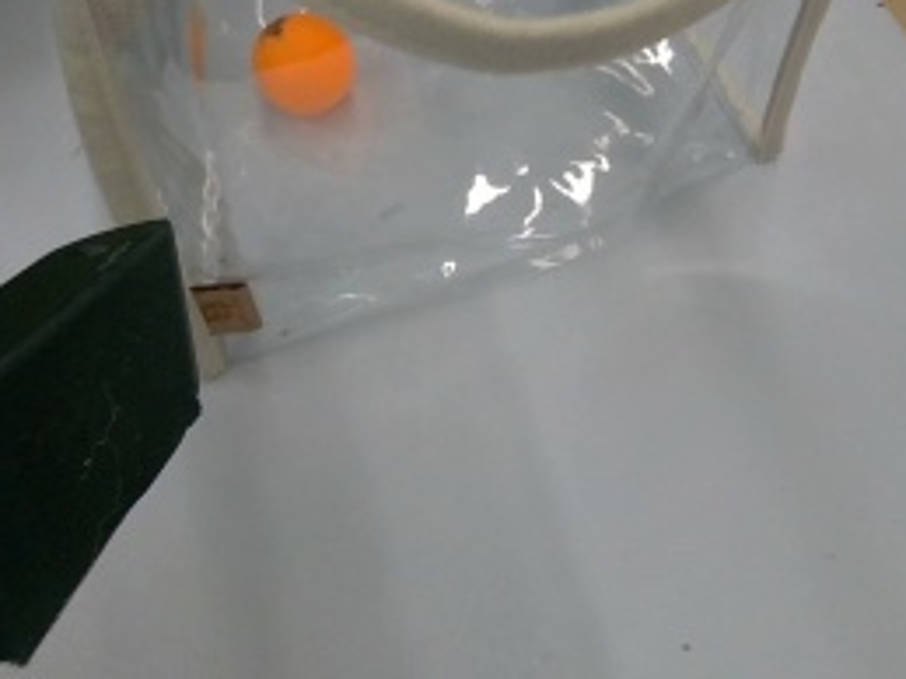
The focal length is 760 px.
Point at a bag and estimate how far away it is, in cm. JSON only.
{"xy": [473, 169], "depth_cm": 32.1}
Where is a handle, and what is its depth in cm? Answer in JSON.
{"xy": [473, 26], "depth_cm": 10.5}
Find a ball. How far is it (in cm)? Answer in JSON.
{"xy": [302, 64], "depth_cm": 32.5}
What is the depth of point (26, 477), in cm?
6.1
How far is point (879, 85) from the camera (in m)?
0.34
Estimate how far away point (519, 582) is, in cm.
25.8
